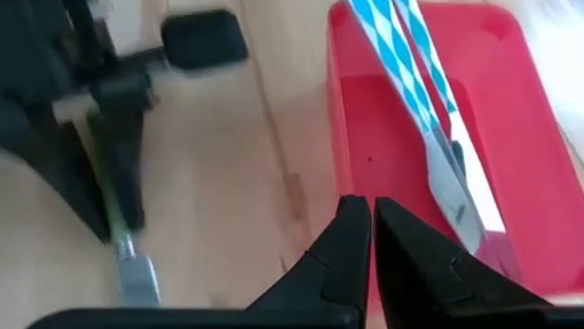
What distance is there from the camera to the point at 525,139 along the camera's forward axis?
0.828 ft

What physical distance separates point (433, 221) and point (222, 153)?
14.2 cm

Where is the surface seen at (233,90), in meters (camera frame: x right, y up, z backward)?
(-0.040, 0.052, -0.308)

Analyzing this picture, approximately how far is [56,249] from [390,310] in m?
0.224

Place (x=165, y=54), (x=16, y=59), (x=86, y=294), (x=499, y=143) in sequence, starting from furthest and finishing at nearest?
(x=499, y=143), (x=86, y=294), (x=165, y=54), (x=16, y=59)

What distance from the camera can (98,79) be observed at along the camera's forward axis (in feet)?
0.743

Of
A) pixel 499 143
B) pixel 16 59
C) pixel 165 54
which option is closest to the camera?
pixel 16 59

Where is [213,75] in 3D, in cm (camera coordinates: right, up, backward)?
(-5.5, 6.3, -31.3)

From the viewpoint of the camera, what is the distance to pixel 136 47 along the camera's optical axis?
0.319 meters

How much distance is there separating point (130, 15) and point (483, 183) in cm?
27.7

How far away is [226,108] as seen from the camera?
301 millimetres

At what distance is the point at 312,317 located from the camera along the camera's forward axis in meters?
0.036

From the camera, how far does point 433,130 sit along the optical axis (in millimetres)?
253

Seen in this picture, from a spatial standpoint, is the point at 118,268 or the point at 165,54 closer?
the point at 165,54

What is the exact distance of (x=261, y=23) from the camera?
1.102 ft

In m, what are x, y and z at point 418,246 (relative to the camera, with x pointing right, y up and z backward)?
(0.023, -0.015, -0.077)

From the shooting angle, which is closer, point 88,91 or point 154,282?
point 88,91

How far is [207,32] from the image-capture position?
0.222 metres

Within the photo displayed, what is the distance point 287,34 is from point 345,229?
10.73 inches

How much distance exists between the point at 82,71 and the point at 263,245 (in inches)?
5.26

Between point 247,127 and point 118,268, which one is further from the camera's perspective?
point 247,127

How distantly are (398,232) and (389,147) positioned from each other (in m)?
0.213

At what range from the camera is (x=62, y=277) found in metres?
0.250
